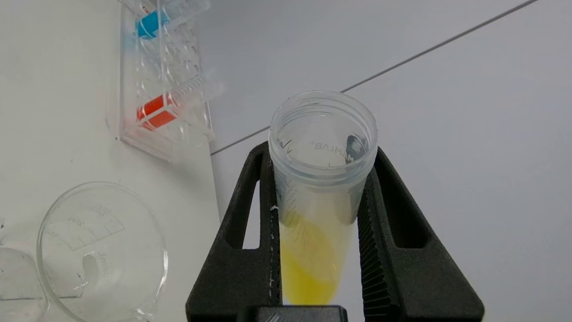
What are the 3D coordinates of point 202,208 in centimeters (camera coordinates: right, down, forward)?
(-11.6, 6.6, 44.9)

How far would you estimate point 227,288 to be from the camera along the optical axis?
72 millimetres

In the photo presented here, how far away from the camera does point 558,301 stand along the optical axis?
29.8cm

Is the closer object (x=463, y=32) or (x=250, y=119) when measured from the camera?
(x=463, y=32)

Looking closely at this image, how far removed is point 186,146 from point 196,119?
4.8 centimetres

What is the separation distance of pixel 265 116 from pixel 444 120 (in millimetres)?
257

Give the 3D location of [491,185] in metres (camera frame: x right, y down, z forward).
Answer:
(0.226, 0.027, 0.351)

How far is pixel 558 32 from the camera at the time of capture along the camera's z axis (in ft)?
1.202

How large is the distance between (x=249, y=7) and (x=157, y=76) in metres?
0.269

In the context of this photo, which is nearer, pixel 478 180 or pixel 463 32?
pixel 478 180

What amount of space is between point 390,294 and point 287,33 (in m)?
0.538

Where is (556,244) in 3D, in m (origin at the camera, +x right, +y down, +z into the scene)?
(0.266, 0.082, 0.312)

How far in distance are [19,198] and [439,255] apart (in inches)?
11.23

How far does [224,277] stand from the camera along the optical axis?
0.075m

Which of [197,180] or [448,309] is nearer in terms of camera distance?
[448,309]

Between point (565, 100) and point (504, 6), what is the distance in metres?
0.144

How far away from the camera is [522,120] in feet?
1.172

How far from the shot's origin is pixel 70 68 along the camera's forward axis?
332mm

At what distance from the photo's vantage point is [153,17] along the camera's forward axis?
1.388 feet

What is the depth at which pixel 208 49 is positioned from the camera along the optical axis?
0.623 meters

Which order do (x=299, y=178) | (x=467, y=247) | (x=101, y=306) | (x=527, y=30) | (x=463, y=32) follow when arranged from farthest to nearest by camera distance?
(x=463, y=32), (x=527, y=30), (x=467, y=247), (x=101, y=306), (x=299, y=178)

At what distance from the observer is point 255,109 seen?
0.527 m

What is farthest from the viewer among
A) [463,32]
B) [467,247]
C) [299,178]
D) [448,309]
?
[463,32]
